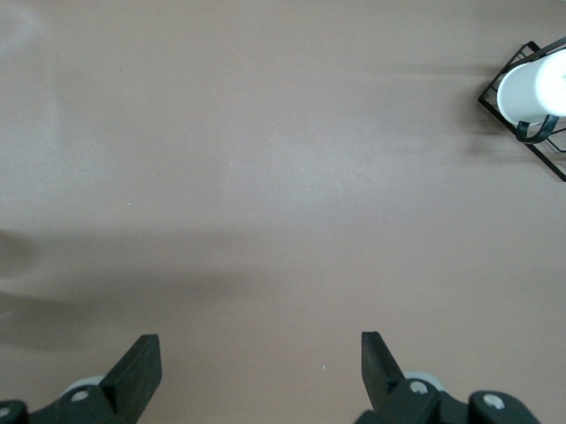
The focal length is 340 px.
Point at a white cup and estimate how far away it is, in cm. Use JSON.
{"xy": [531, 92], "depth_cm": 45.0}
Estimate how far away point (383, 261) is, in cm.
59.9
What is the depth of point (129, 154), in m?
0.572
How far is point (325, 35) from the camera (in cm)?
57.0
